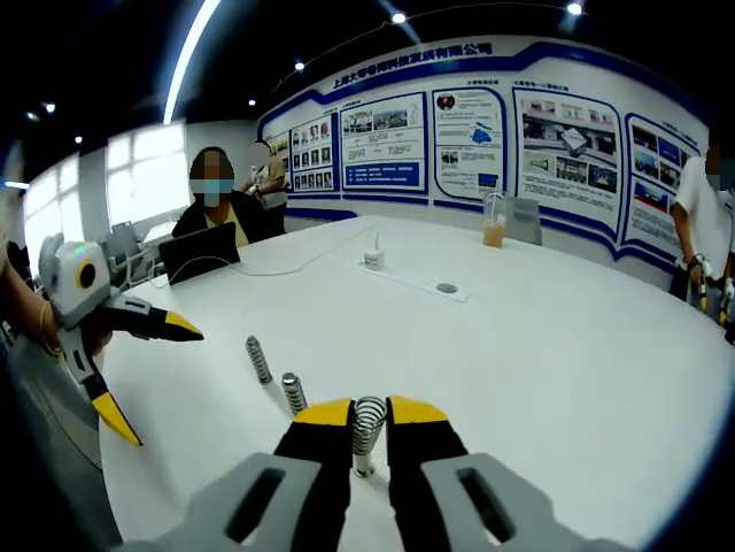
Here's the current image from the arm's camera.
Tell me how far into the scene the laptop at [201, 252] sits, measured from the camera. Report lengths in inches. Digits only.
20.9

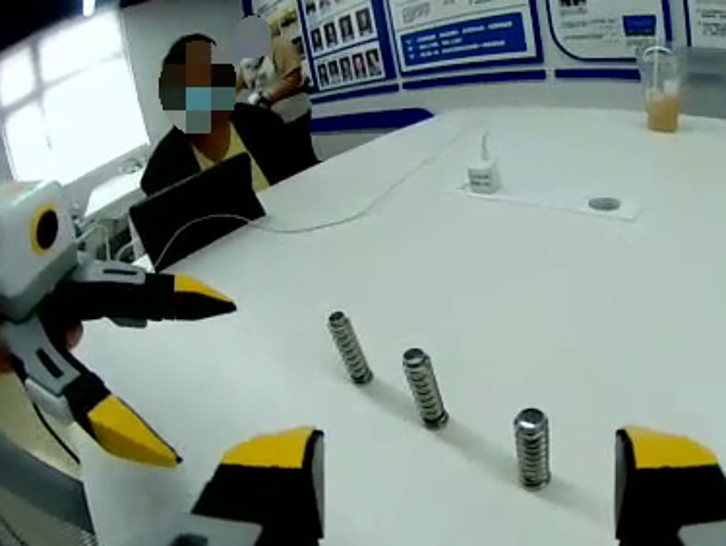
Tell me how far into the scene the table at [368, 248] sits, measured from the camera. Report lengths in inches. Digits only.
19.0

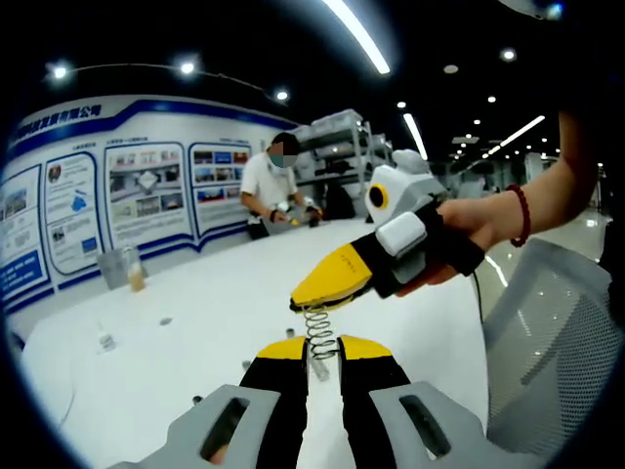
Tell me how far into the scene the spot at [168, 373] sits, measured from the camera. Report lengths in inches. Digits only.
8.3

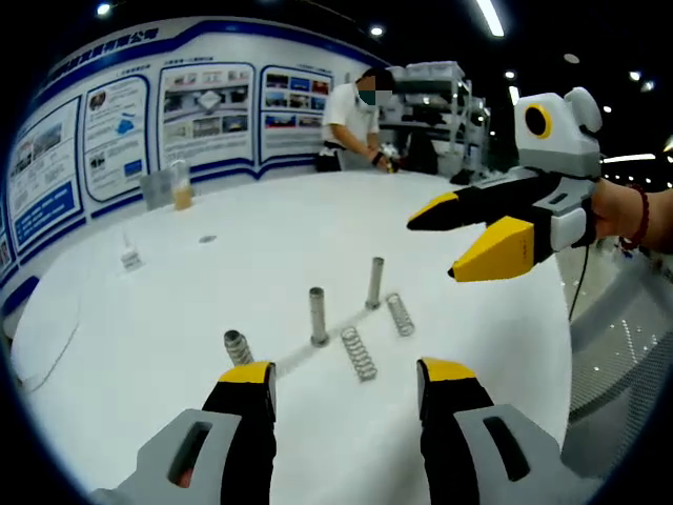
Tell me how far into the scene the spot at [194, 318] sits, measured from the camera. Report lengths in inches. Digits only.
8.1

